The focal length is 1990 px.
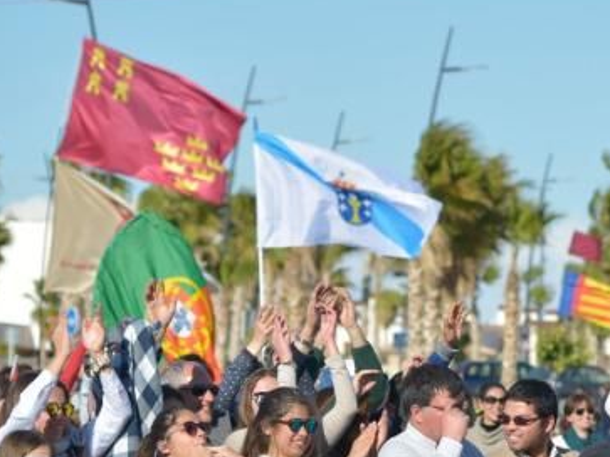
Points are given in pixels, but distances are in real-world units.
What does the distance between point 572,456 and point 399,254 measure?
3.67 meters

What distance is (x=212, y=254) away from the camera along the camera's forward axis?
58.5m

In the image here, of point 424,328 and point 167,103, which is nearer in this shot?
point 167,103

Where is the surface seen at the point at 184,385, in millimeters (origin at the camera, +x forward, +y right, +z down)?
(9939, -598, 780)

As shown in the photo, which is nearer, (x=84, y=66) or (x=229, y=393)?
(x=229, y=393)

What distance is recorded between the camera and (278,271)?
59.7 meters

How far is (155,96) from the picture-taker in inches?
795

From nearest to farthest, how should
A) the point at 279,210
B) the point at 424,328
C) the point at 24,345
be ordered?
the point at 279,210 < the point at 424,328 < the point at 24,345

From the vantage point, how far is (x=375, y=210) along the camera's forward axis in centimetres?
1485

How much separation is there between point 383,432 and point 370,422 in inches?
8.0

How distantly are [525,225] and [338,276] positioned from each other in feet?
56.3

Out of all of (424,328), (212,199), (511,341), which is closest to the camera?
(212,199)

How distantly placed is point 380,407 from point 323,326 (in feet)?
1.84

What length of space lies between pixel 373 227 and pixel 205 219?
40906 mm

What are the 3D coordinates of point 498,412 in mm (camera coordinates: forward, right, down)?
(12208, 1189, 1135)

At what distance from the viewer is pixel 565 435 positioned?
48.2 feet

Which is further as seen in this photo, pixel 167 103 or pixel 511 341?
pixel 511 341

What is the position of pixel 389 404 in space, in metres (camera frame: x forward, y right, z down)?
(9.93, 0.42, 0.88)

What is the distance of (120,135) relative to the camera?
65.7ft

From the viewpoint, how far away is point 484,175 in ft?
155

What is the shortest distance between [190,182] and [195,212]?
1378 inches

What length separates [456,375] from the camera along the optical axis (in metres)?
8.91

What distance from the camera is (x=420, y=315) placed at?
47.6 m
